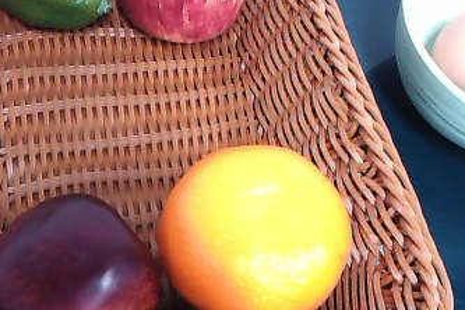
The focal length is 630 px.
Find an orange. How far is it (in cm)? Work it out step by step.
Position in the image: (254, 221)
Edges: (188, 170), (320, 302)
Span in pixels = sqrt((320 - 188)^2 + (302 - 170)^2) = 187 px
Actual span: about 7.3 cm
Depth = focal length * actual span / span in pixels = 630 * 7.3 / 187 = 24.6 cm
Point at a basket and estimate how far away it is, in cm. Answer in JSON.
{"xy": [13, 115], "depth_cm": 30.9}
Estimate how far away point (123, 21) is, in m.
0.348
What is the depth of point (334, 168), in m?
0.288
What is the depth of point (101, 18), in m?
0.347
